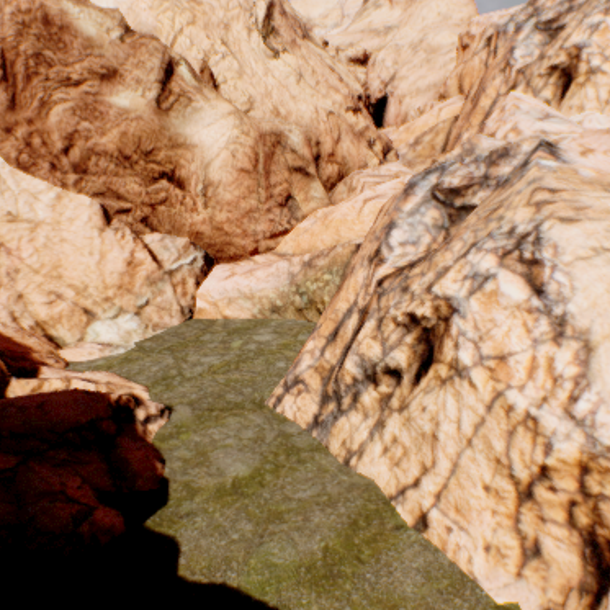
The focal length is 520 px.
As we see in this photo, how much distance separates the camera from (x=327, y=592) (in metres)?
8.67

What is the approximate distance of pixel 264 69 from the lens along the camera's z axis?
30.2 meters

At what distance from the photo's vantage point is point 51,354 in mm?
18893

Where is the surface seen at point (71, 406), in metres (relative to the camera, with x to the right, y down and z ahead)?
(-5.95, 2.59, 12.85)

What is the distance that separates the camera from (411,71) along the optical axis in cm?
6197

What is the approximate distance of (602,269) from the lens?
8.89 metres

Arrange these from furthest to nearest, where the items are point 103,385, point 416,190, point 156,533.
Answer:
point 103,385, point 416,190, point 156,533

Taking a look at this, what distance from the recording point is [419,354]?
1100 cm

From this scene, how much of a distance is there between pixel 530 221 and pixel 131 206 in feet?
61.9

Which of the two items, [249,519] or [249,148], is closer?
[249,519]

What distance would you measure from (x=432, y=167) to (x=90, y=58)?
16864mm

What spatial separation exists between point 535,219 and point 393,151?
28.8 m

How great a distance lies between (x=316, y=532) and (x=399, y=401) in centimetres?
321

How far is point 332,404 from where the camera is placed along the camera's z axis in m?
13.3

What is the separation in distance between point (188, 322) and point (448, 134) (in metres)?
32.0

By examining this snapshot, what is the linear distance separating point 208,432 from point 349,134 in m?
23.5

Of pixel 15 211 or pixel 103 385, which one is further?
pixel 15 211

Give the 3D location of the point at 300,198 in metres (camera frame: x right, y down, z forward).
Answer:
(-0.33, -5.51, 27.81)

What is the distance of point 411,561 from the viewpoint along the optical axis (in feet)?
30.6

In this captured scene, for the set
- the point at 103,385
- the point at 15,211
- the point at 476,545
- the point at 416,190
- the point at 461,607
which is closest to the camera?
the point at 461,607

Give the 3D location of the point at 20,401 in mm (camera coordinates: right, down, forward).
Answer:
(-7221, 2455, 12774)

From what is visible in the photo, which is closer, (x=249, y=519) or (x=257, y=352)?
(x=249, y=519)

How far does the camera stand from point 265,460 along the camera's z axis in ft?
41.1
